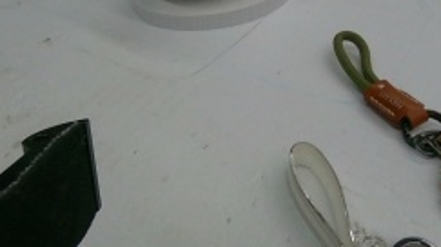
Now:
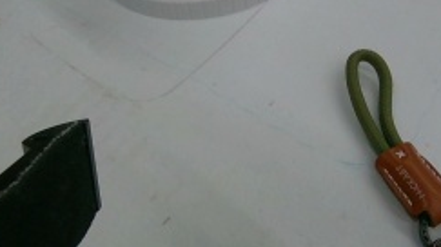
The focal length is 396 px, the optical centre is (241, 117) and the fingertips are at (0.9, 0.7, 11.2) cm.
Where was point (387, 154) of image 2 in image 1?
[371, 88]
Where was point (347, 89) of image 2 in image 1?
[335, 56]
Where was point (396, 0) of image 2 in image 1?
[366, 8]
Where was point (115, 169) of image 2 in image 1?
[159, 120]
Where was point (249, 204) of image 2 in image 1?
[270, 131]
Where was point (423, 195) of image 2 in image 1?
[401, 106]
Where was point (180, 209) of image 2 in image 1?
[216, 139]
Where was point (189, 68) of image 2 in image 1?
[211, 57]
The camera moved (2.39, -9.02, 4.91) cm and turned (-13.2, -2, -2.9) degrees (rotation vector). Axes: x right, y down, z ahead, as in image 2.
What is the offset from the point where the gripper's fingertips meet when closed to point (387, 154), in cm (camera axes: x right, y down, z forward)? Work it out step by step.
Match in image 1: (371, 88)
Lens distortion: small
With the camera's turn undone = (371, 88) rotated by (13.2, 2, 2.9) degrees = (396, 0)
Parallax in y = 0 − 154 = -154 px
Pixels from centre = 0 − 117 = -117 px
Depth = (focal length × move down − pixels from centre × move ahead) / parallax = (396 × (-9.02) − (-117) × 4.91) / (-154) = (-3571.92 − (-574.47)) / (-154) = -2997.45 / (-154) = 19.5 cm
Right of the camera = (x − centre x) × depth / focal length = (387 − 241) × 19.5 / 396 = 7.2 cm
Down from the camera = (y − centre y) × depth / focal length = (154 − 117) × 19.5 / 396 = 1.8 cm
From the fingertips = (right, down, depth) − fingertips = (7.2, 1.8, 19.5) − (0.9, 0.7, 11.2) = (6.3, 1.1, 8.3) cm
If I closed now, would that point be between the fingertips? no
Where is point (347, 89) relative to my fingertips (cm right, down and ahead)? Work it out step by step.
Match in image 1: (335, 56)
Lens distortion: small
With the camera's turn undone = (335, 56) rotated by (13.2, 2, 2.9) degrees = (362, -38)
Parallax in y = -38 − 89 = -127 px
Pixels from centre = -38 − 117 = -155 px
Depth = (focal length × move down − pixels from centre × move ahead) / parallax = (396 × (-9.02) − (-155) × 4.91) / (-127) = (-3571.92 − (-761.05)) / (-127) = -2810.87 / (-127) = 22.1 cm
Right of the camera = (x − centre x) × depth / focal length = (347 − 241) × 22.1 / 396 = 5.9 cm
Down from the camera = (y − centre y) × depth / focal length = (89 − 117) × 22.1 / 396 = -1.6 cm
From the fingertips = (right, down, depth) − fingertips = (5.9, -1.6, 22.1) − (0.9, 0.7, 11.2) = (5.0, -2.3, 10.9) cm
If I closed now, would that point be between the fingertips? no
